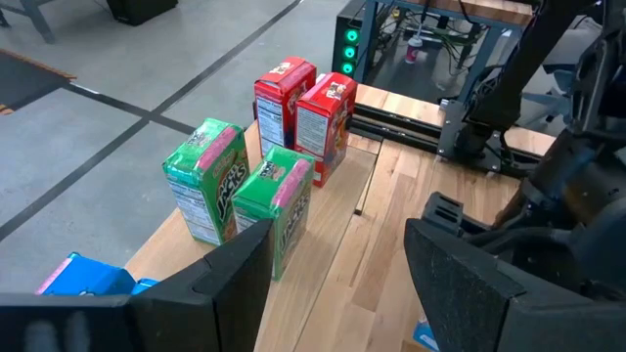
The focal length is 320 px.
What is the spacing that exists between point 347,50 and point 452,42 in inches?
35.62

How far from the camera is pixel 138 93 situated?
7.241 feet

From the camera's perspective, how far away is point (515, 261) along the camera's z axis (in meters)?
0.24

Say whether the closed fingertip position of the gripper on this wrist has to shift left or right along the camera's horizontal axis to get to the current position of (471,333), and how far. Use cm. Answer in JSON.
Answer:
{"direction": "right", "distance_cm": 2.4}

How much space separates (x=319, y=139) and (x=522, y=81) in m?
0.38

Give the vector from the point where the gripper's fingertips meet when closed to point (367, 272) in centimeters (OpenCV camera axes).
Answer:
(7.2, 12.8, 38.8)

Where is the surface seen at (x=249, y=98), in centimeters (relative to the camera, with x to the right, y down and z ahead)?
(-45.8, -56.8, 223.3)

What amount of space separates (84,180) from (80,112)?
64.0 cm

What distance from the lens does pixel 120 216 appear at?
1.53 m

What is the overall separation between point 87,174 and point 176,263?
173.8 cm

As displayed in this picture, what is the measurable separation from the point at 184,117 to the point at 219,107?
0.24m

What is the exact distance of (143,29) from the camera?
2.86 metres

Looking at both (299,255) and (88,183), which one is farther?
(88,183)

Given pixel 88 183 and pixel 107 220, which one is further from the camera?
pixel 88 183

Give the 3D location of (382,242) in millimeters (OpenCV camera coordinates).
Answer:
(115, 108, 534)

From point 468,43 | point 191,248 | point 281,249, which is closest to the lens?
point 281,249

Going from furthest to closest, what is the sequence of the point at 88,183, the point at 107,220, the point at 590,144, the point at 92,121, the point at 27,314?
the point at 92,121 > the point at 88,183 > the point at 107,220 > the point at 590,144 > the point at 27,314

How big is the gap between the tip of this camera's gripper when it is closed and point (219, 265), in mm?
50

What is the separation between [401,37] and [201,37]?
69.05 inches

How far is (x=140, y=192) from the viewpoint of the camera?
1633 mm

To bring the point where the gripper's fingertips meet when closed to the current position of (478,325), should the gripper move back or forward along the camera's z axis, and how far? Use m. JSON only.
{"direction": "back", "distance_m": 0.043}

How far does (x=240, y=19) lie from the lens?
3.13 metres

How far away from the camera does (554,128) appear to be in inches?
80.98

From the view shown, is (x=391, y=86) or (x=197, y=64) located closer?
(x=391, y=86)

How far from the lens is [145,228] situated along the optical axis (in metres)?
1.49

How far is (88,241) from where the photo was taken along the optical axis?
143.1cm

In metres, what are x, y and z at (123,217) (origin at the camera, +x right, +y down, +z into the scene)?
(-0.926, 0.188, 1.523)
